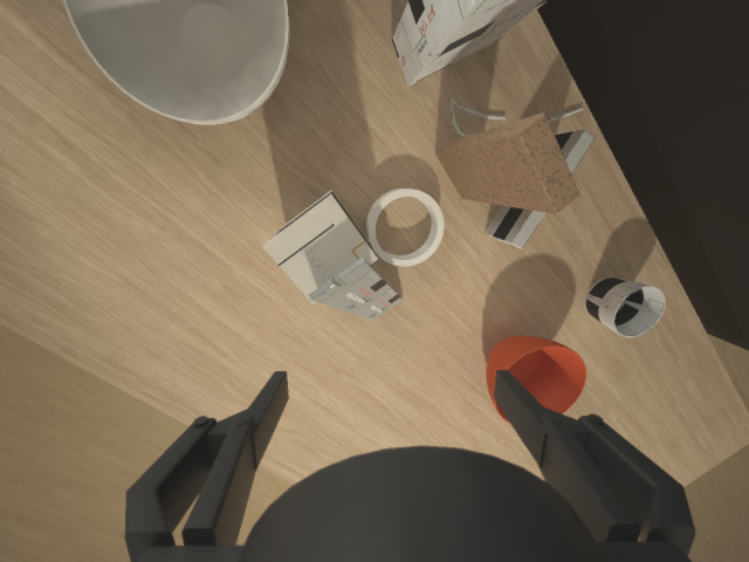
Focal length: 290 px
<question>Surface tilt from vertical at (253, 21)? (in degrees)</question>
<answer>52 deg</answer>
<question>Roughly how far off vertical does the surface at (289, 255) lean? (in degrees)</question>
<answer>90 deg</answer>
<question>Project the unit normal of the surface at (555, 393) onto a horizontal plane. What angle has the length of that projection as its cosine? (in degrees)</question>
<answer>15 deg</answer>
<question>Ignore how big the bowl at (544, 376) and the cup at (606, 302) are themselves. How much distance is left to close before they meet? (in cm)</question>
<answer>6.5 centimetres</answer>
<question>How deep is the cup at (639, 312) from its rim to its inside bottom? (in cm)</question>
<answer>4.8 centimetres</answer>
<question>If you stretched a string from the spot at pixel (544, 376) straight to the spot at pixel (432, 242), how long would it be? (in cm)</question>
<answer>29.4 centimetres</answer>
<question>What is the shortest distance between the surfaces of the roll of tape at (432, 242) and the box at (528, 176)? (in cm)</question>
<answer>3.4 centimetres</answer>
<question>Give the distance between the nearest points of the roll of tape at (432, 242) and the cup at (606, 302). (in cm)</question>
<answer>25.9 centimetres</answer>
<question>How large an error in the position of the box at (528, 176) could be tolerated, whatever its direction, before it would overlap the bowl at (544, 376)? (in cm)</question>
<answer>20.3 centimetres</answer>
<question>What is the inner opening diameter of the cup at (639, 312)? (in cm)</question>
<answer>7.3 centimetres</answer>
